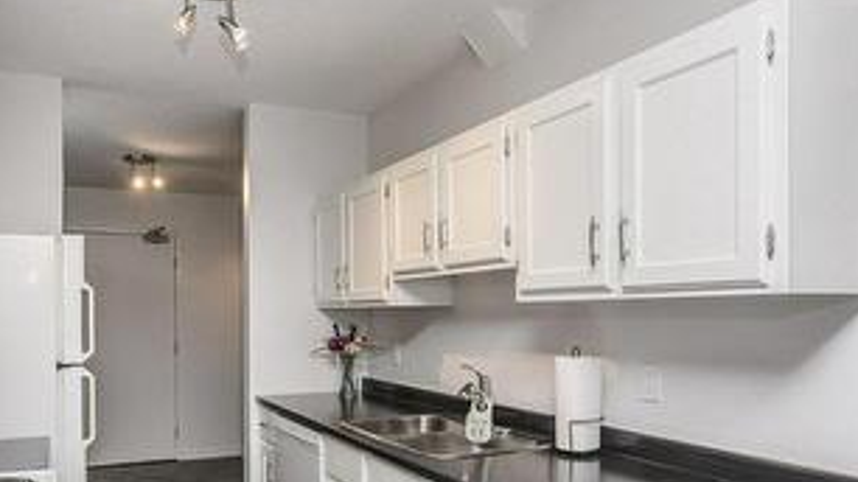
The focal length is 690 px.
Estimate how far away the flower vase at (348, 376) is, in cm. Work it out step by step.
Endpoints: (350, 353), (350, 403)
True size ≈ 26.9 cm
Apparent size = 403 − 353 = 50 px
Depth = focal length × true size ÷ apparent size = 690 × 26.9 ÷ 50 = 371.2 cm
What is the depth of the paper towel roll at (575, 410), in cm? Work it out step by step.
Endpoints: (578, 354), (578, 454)
True size ≈ 31.1 cm
Apparent size = 454 − 354 = 100 px
Depth = focal length × true size ÷ apparent size = 690 × 31.1 ÷ 100 = 214.6 cm
